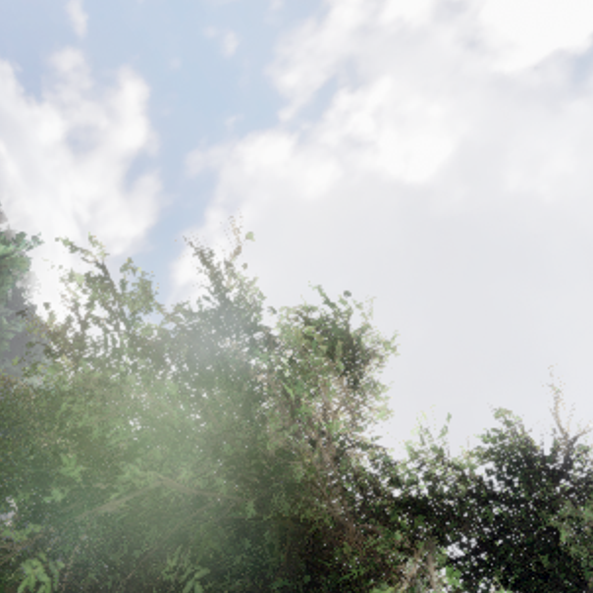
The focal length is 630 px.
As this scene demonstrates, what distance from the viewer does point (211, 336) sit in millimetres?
5681

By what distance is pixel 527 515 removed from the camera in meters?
5.30

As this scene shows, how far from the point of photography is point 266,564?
2978 millimetres

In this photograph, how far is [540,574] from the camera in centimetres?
423

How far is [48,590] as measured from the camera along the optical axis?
2018mm

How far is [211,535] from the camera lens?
2.13m

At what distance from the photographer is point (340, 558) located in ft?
8.03
